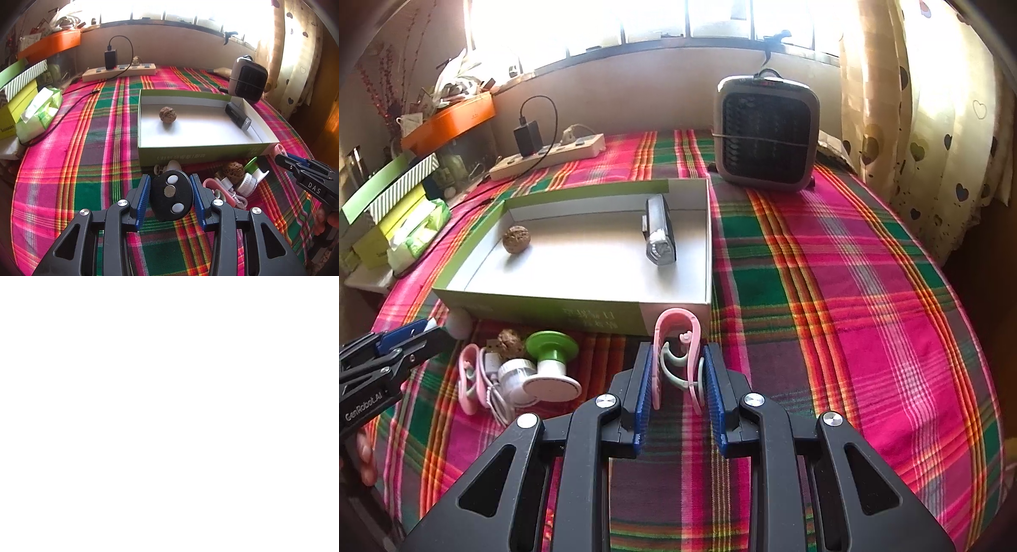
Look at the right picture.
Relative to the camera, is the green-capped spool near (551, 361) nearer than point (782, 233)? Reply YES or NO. YES
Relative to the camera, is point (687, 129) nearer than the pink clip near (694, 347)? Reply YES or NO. NO
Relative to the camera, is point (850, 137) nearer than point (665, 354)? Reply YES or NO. NO
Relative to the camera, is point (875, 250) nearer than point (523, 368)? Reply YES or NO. NO
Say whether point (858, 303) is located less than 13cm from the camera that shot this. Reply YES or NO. NO
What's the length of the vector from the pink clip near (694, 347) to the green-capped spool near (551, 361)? 8.0cm
